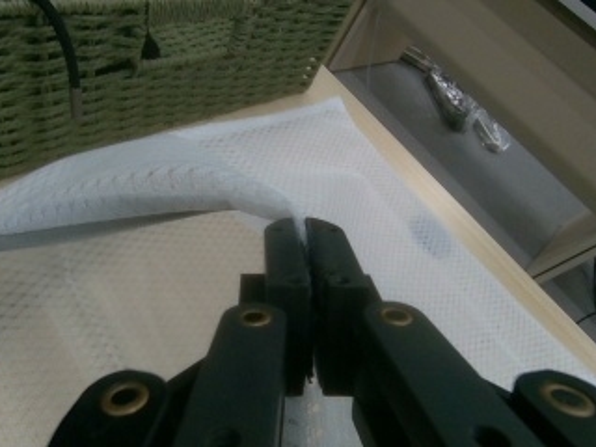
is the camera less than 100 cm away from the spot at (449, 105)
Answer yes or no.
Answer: No
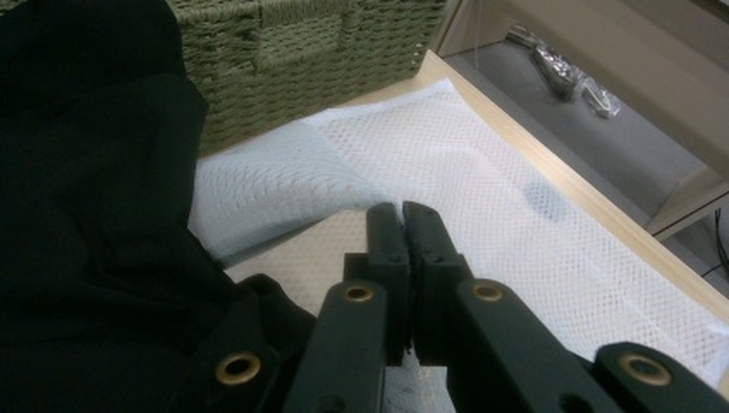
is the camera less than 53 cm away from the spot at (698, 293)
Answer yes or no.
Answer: Yes
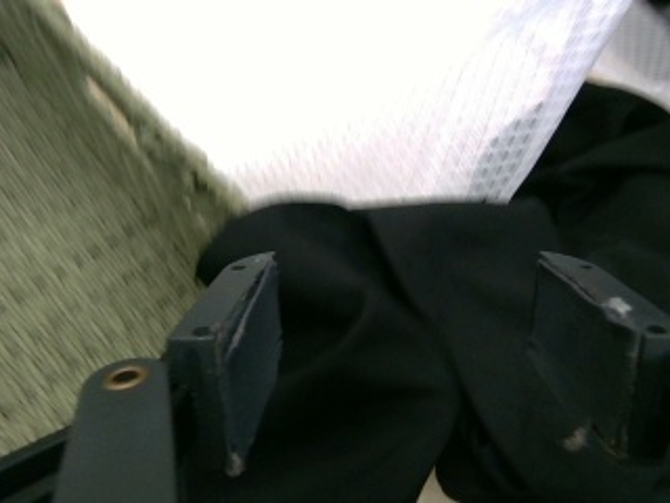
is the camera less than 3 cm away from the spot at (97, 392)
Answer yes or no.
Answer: No
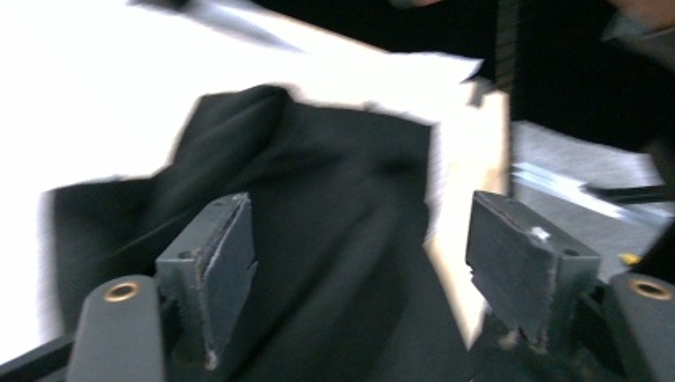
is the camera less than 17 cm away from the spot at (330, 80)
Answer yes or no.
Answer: No
